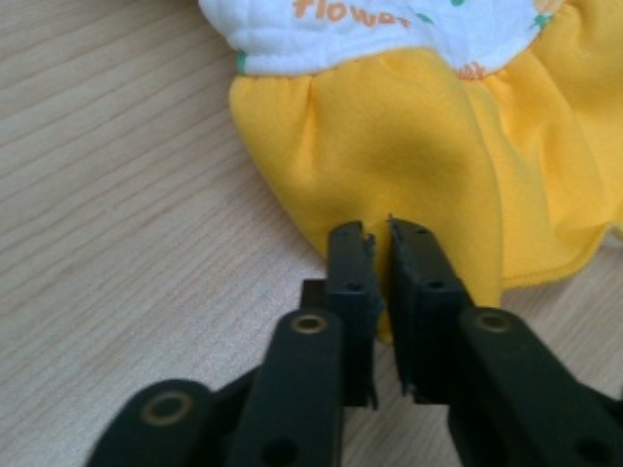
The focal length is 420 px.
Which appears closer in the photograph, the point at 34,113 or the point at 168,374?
the point at 168,374

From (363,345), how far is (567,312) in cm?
7.3

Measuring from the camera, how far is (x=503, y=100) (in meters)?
0.14

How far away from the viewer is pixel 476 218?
87 millimetres

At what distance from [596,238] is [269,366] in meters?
0.09

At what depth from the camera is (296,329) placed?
67 mm

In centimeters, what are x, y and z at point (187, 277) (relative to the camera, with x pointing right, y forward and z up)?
(-3.1, 10.9, -1.1)

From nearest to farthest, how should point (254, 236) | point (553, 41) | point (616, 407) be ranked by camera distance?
point (616, 407) < point (254, 236) < point (553, 41)

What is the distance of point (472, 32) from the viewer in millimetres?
141

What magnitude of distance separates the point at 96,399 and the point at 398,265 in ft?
0.24

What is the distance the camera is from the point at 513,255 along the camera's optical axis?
0.310 feet

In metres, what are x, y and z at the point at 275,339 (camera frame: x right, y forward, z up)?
(-0.005, 0.063, -0.016)

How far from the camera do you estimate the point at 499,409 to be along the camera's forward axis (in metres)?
0.05

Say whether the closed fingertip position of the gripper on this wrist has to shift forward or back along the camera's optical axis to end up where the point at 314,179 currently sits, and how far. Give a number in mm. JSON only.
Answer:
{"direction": "back", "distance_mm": 21}

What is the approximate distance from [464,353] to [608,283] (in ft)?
0.26

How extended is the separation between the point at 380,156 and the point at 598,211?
0.08 meters

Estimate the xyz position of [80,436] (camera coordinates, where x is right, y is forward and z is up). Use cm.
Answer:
(-4.9, 9.2, -4.4)

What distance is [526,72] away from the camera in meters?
0.14

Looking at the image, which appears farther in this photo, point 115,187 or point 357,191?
point 115,187

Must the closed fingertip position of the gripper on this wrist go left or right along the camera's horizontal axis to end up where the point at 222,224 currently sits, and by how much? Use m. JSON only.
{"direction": "left", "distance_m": 0.040}

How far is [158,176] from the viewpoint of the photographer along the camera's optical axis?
0.397ft

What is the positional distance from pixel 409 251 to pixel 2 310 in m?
0.10

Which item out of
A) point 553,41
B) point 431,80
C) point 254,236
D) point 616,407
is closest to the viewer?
point 616,407

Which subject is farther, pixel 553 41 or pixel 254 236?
pixel 553 41

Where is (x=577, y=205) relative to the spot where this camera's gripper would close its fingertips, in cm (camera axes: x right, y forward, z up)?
(5.9, 0.4, 1.4)

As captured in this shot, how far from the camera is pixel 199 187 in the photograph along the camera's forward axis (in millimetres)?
120

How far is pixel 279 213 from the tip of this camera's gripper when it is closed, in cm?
2.9
